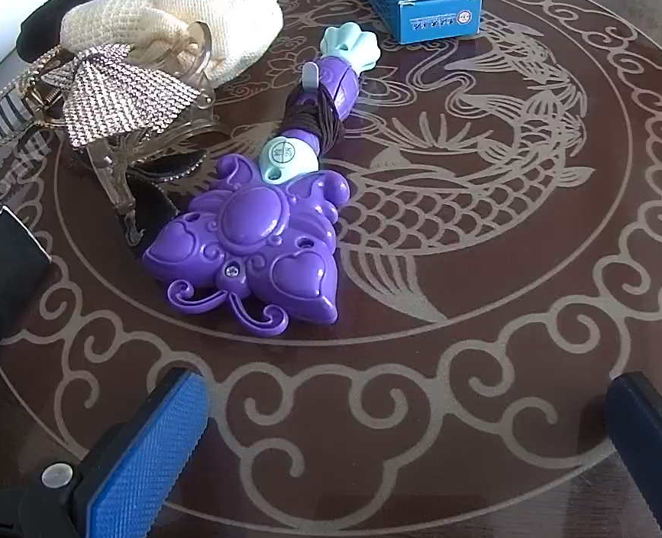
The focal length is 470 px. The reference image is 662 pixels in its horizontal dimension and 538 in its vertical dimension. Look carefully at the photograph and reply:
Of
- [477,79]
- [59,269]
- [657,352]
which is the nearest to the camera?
[657,352]

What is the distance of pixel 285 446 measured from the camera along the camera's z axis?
11.1 centimetres

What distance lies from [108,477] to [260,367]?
0.056 m

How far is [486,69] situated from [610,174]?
74mm

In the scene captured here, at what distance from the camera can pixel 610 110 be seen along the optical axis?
16.1 cm

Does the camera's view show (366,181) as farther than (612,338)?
Yes

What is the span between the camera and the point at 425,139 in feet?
0.528

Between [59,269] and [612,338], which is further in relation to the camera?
[59,269]

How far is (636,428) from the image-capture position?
0.274 ft

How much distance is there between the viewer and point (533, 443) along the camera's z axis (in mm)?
102

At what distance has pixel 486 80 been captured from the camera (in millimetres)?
177

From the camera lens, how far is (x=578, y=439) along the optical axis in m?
0.100

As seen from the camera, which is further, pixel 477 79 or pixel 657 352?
pixel 477 79

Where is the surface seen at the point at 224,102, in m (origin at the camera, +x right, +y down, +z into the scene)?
(-0.047, -0.070, 0.188)

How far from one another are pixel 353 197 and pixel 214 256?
0.052 metres

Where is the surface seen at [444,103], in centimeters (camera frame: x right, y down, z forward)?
(4.3, -6.4, 17.1)

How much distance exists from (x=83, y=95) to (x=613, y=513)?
6.95 inches

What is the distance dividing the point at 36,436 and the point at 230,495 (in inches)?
2.67

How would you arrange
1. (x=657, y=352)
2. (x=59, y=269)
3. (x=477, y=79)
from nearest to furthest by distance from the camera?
(x=657, y=352) < (x=59, y=269) < (x=477, y=79)

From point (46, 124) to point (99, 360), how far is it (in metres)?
0.128

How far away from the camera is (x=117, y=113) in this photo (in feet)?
0.364

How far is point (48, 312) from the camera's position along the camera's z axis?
14.1cm

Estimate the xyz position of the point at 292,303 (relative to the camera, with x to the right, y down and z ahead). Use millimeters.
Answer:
(-9, 9, 115)
